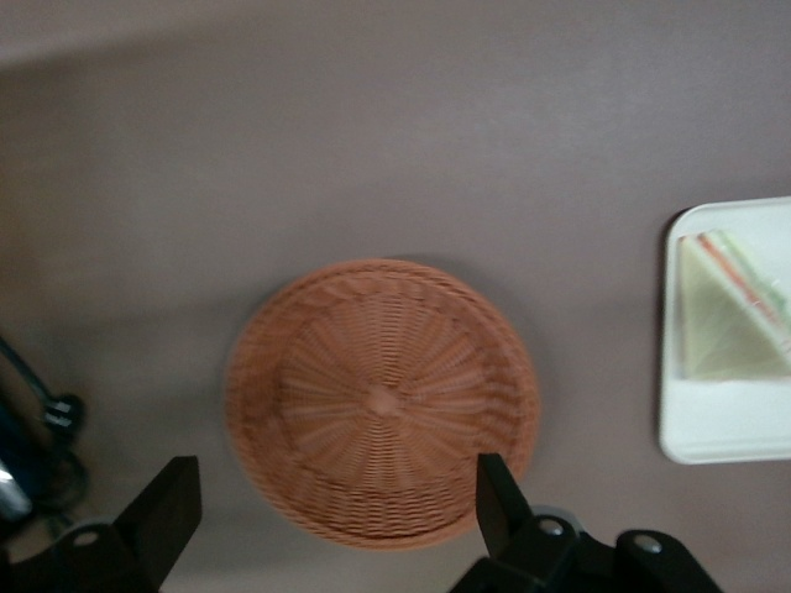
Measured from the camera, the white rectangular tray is 49.0 centimetres away.
